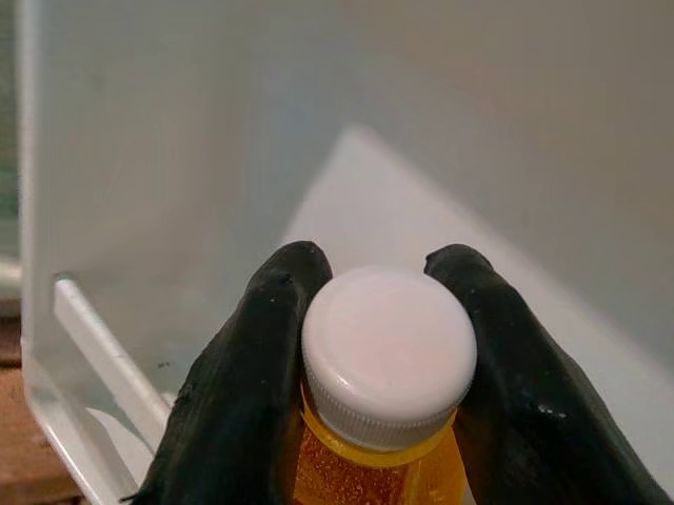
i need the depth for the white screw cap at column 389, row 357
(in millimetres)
Roughly 63 mm.
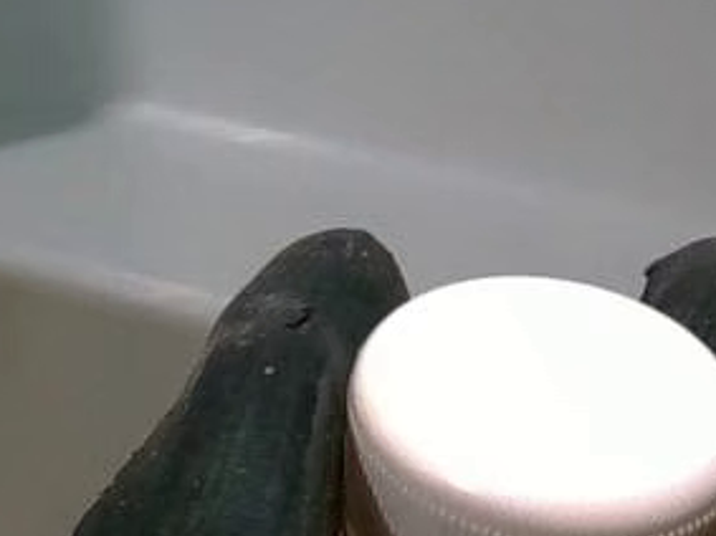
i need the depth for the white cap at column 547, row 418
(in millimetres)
Roughly 67 mm.
